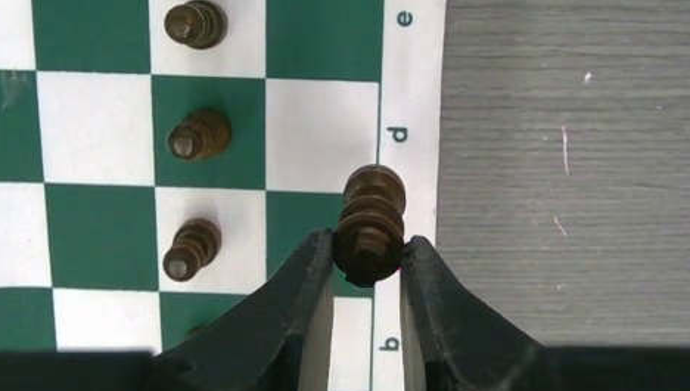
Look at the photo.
Operator: what is distance of the surface at (497, 167) to the camera
In centimeters, please. Round it. Don't use digits.
Robot: Twenty-one centimetres.
Operator: what is distance of the surface at (40, 225) to the camera
In centimeters, please. Round it. Don't use digits.
Robot: Twenty-two centimetres.
Operator: what is distance of the surface at (429, 75) to the camera
In centimeters, please. Round it. Don't use digits.
Robot: Twenty centimetres.
